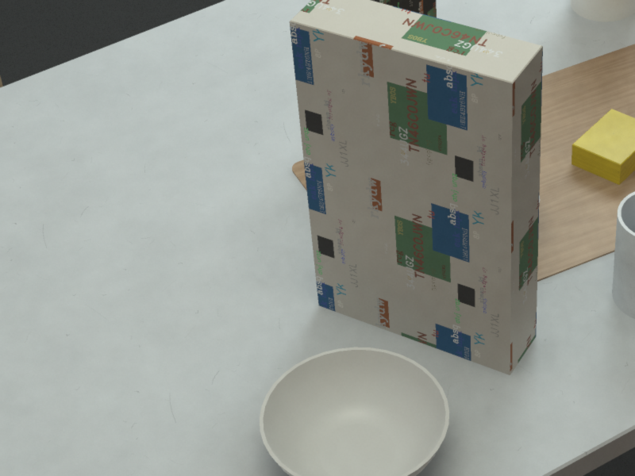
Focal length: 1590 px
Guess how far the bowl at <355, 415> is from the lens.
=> 4.4 feet.
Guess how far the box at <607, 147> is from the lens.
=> 5.1 feet.
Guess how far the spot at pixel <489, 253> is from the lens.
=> 4.2 feet.
